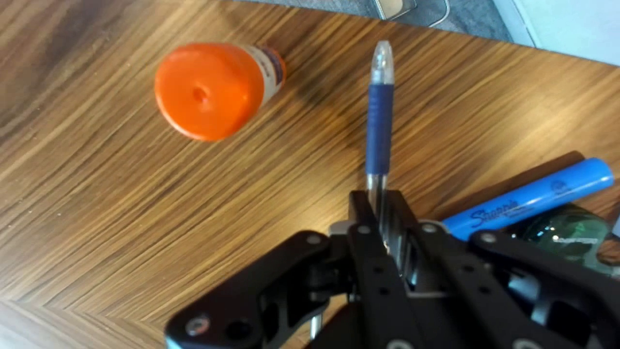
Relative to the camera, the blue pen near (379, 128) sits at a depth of 16.0 centimeters.
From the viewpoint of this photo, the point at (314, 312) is 12.0 centimeters away.
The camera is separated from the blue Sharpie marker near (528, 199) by 20.0 centimeters.
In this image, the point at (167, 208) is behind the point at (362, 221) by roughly 8.8 centimeters.
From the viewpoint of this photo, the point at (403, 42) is 18.6 centimeters away.
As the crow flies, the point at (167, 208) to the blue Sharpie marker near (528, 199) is 21.4 centimeters.
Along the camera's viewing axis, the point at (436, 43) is 18.6 centimeters out.
